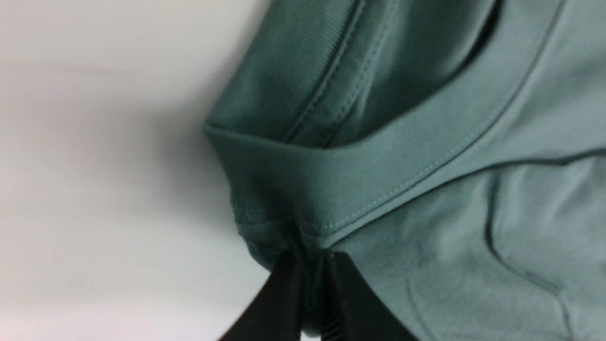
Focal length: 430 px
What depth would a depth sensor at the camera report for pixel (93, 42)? 3.5 in
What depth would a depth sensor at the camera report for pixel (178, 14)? 3.6 in
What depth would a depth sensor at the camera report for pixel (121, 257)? 4.4 in
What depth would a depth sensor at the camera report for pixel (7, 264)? 4.0 in
